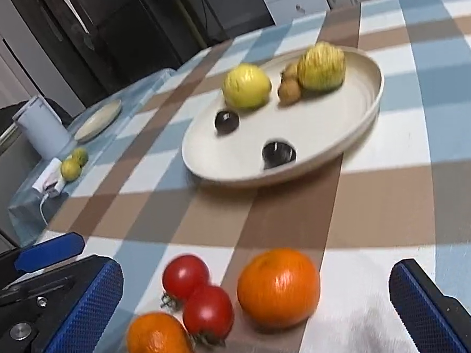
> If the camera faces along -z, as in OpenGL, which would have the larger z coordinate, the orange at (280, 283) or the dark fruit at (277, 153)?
the orange
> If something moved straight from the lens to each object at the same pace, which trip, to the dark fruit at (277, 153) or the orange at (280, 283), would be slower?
the dark fruit
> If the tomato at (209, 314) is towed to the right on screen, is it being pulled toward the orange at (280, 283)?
yes
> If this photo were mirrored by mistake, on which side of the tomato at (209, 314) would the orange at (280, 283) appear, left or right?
left
